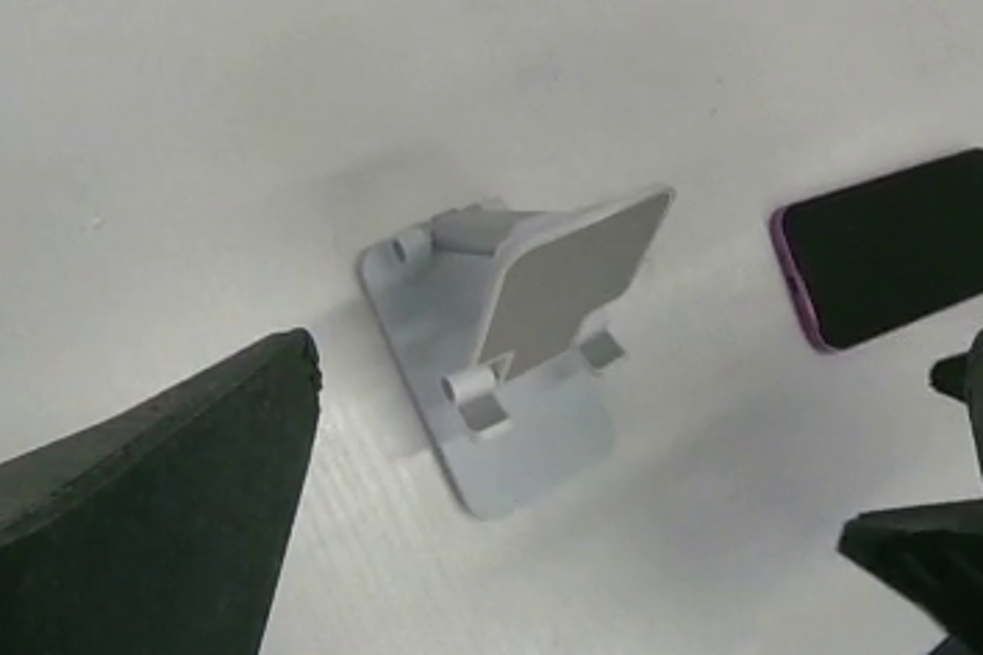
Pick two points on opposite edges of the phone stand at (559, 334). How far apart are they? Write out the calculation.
Actual size ≈ 10.4 cm
Endpoints: (501, 204), (610, 447)
Size in pixels = √((610 − 501)² + (447 − 204)²) = 266 px
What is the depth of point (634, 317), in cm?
44.8
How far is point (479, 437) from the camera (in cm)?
36.2
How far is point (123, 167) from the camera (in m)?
0.365
